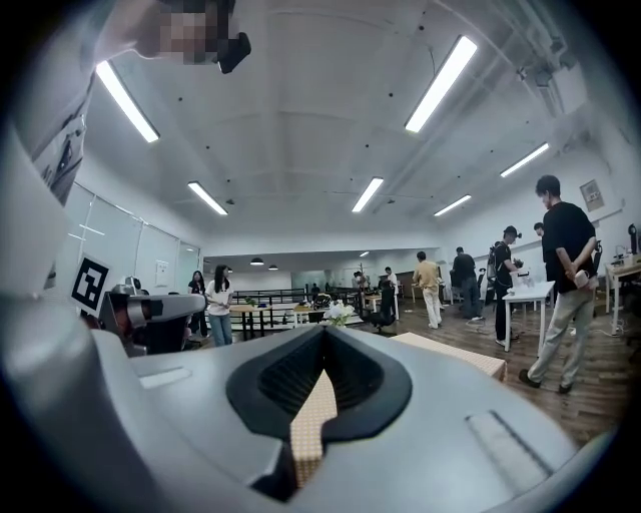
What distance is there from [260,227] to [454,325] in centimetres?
563.7

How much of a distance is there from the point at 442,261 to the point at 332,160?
16.225ft

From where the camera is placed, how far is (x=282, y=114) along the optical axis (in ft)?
6.02

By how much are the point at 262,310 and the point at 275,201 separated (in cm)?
301.0

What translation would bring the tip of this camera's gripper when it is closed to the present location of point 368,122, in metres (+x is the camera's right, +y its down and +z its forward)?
(0.757, -2.204, 1.904)

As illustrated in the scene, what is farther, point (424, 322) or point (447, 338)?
point (424, 322)

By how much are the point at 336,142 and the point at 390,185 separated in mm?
1944

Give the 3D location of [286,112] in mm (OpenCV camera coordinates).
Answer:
(-566, -2152, 1811)

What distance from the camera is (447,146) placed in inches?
82.73

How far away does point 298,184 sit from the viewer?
361.8cm

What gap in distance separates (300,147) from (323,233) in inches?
95.51

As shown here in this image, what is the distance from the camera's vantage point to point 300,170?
3.15 meters

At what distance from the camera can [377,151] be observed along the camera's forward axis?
2628 millimetres

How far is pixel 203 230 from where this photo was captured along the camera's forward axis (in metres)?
3.87

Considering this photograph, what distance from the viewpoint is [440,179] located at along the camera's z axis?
309.8 centimetres

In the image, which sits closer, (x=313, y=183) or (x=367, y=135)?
(x=367, y=135)

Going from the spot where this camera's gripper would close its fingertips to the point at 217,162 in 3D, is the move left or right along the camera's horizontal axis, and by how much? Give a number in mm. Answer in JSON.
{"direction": "left", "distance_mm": 2223}

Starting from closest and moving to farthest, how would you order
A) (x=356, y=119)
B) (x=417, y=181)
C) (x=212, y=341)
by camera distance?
(x=356, y=119)
(x=212, y=341)
(x=417, y=181)

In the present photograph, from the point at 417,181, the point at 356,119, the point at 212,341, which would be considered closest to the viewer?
the point at 356,119

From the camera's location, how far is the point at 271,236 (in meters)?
4.25

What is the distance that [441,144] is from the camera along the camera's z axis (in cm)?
209.2

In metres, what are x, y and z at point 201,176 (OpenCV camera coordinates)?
(-2.866, -1.750, 2.757)

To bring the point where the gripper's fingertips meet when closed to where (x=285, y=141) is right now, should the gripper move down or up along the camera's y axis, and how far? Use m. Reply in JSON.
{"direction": "up", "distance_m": 2.065}

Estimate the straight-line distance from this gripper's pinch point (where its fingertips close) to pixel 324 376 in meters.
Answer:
0.80

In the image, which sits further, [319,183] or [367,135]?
[319,183]

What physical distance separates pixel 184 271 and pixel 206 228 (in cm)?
164.3

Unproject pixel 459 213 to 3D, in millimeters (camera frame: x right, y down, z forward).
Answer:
(4442, -1212, 3845)
